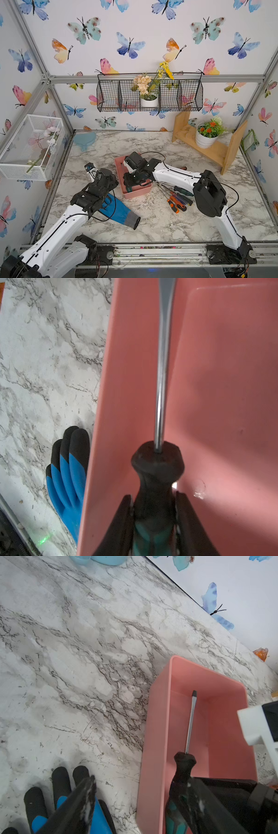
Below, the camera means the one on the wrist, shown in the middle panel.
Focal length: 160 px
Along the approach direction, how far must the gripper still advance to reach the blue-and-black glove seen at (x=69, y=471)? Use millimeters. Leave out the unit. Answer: 61
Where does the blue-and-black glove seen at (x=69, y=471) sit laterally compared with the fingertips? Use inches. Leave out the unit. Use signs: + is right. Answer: -3.4
